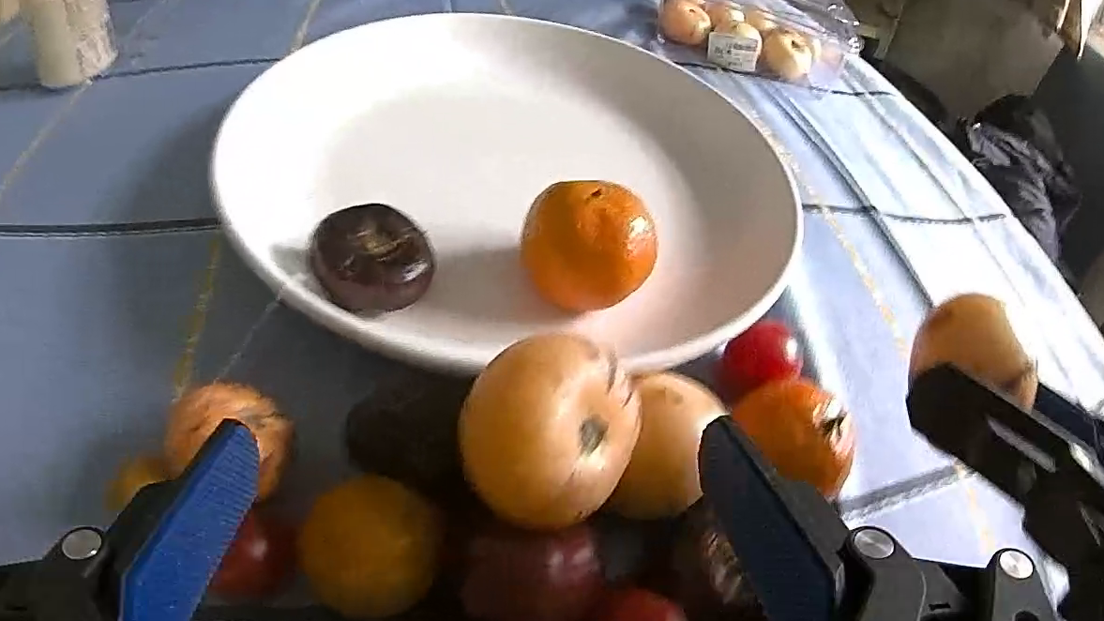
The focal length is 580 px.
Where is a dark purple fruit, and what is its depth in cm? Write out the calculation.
Pixel: (372, 256)
Opposite edges: (310, 271), (431, 249)
Size in pixels = √((431 - 310)² + (271 - 249)²) = 123 px
True size ≈ 4.2 cm
Depth = focal length · true size / size in pixels = 580 · 4.2 / 123 = 19.8 cm
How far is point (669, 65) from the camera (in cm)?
31.1
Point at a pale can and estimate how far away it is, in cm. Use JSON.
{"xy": [70, 22], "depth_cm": 29.2}
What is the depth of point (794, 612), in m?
0.065
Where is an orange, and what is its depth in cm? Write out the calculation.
Pixel: (588, 256)
Opposite edges: (520, 247), (657, 247)
Size in pixels = 657 - 520 = 137 px
True size ≈ 4.7 cm
Depth = focal length · true size / size in pixels = 580 · 4.7 / 137 = 19.9 cm
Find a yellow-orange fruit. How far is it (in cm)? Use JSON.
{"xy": [549, 430], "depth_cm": 12.1}
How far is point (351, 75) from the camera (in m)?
0.295
